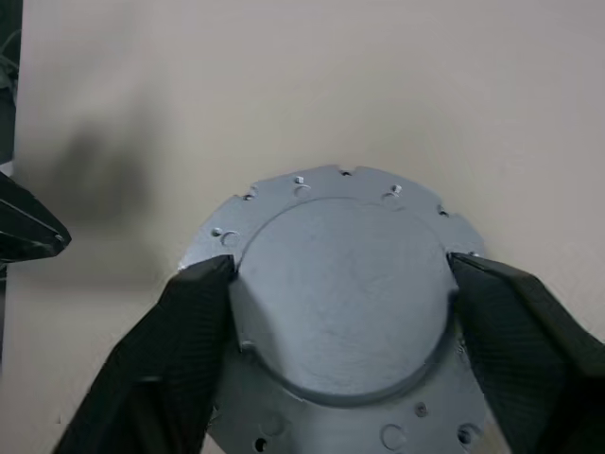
I'd like the distance from the camera to the lid at [345, 288].
(A) 2.4 cm (B) 4.7 cm (C) 9.3 cm
C
How far from the camera would you say the spot at pixel [101, 138] is?
(A) 17.3 cm (B) 26.5 cm
A
What's the distance to the spot at pixel [394, 210] from the camera position?
(A) 18.0 cm (B) 10.5 cm
B
Let me know the depth of the spot at pixel [297, 256].
(A) 9.8 cm (B) 15.3 cm
A
does the camera sit more than 3.9 cm from the spot at pixel [205, 271]
(A) No (B) Yes
B
Estimate depth: the spot at pixel [236, 278].
(A) 9.6 cm (B) 15.8 cm
A
